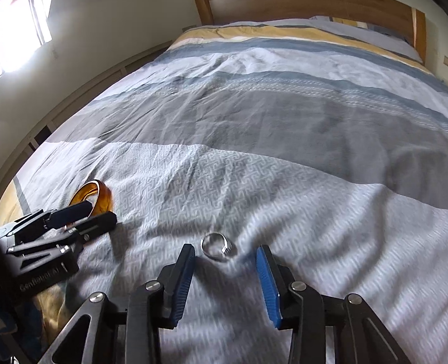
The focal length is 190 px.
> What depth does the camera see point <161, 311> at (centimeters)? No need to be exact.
6
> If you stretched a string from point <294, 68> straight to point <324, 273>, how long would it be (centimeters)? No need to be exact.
39
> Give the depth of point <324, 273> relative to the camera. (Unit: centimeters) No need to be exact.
10
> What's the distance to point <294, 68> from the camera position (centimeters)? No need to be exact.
34
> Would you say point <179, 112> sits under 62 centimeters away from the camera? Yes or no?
yes
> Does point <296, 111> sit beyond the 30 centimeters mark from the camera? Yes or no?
no
